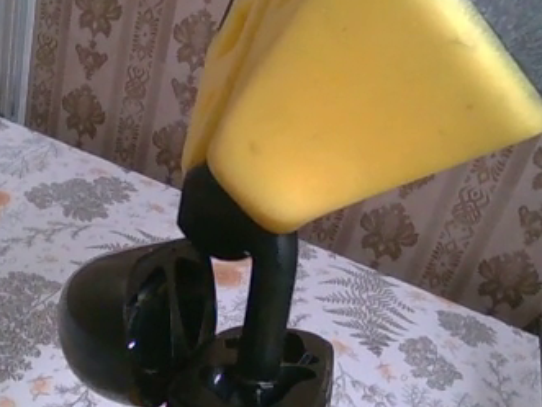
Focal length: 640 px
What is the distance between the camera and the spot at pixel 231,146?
~8.2cm
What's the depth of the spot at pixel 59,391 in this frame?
~41.5cm
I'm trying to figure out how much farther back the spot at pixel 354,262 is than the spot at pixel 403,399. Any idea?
~19.1cm
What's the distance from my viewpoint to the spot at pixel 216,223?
~9.0cm
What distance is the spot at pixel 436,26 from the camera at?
~7.4cm
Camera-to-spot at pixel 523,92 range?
~7.7cm
